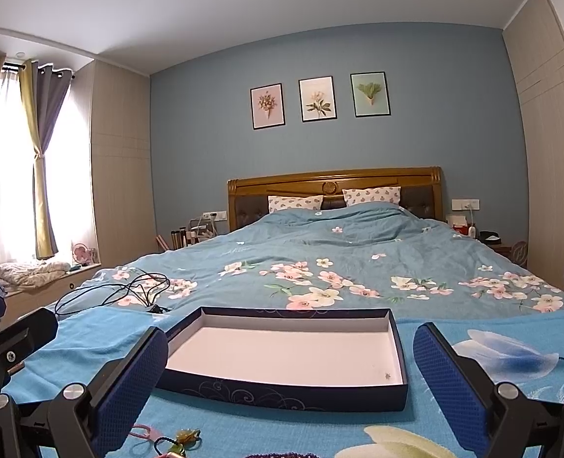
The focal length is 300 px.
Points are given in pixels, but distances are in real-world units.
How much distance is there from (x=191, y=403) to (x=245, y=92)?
2.745 metres

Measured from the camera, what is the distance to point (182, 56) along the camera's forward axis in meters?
2.603

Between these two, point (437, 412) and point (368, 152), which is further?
point (368, 152)

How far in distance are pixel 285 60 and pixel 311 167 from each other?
3.405 feet

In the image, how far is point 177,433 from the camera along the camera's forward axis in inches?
8.29

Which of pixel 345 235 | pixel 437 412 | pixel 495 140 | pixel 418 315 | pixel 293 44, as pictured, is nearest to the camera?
pixel 437 412

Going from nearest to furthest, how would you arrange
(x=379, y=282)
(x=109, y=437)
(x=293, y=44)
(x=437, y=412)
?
(x=109, y=437) → (x=437, y=412) → (x=379, y=282) → (x=293, y=44)

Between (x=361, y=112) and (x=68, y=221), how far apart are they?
2771 mm

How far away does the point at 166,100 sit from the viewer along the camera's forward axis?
284.5 centimetres

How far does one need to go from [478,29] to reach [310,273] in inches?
108.90

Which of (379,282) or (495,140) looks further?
(495,140)

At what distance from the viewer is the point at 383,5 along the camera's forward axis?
6.095 feet

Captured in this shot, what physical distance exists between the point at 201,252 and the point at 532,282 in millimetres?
1427

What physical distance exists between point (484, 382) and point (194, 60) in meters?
3.337

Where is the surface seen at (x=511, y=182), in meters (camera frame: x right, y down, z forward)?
(1.930, -0.421, 1.994)

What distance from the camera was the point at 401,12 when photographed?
6.322 feet

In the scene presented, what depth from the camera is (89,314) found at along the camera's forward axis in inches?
20.05

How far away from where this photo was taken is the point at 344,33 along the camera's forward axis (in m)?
2.249

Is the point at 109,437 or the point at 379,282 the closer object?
the point at 109,437

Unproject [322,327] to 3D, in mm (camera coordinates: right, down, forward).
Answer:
(59, 143, 418)

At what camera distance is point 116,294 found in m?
0.908

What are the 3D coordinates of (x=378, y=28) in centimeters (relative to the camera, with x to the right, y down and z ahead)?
(84.0, -179.9, 215.6)

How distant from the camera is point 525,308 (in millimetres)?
525
